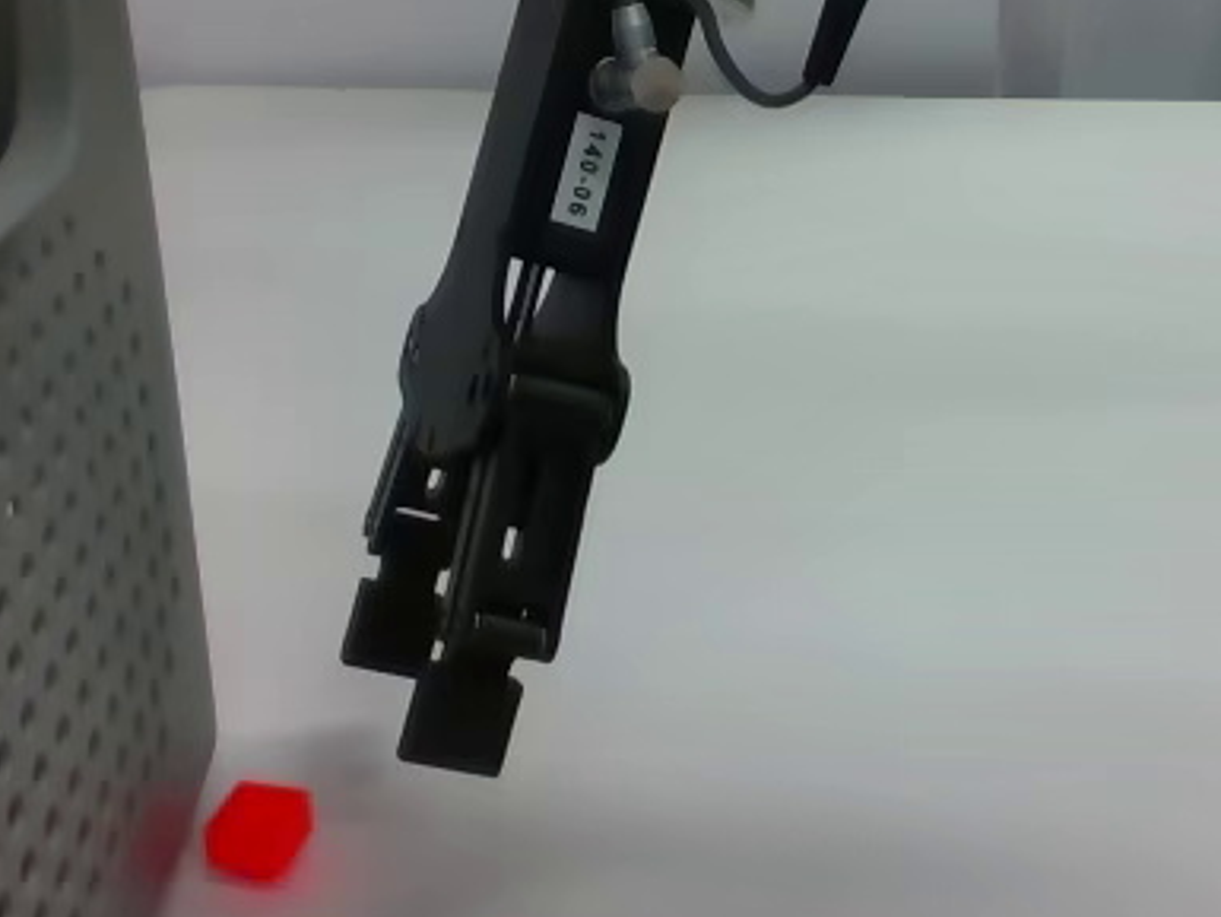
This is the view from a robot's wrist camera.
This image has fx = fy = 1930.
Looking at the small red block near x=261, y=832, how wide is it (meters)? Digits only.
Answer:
0.021
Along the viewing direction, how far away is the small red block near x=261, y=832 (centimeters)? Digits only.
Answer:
38.0
